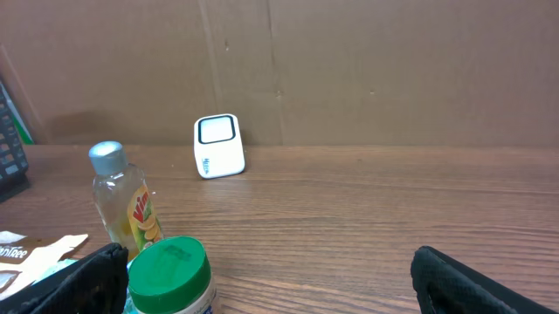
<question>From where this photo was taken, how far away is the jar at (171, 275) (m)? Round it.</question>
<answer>0.23 m</answer>
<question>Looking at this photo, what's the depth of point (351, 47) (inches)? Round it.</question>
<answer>21 in</answer>
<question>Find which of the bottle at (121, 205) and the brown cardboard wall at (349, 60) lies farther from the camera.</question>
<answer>the brown cardboard wall</answer>
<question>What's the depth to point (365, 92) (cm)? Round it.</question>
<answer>56 cm</answer>
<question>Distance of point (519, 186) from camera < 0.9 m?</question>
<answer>yes</answer>
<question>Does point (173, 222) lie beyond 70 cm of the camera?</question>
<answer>no</answer>
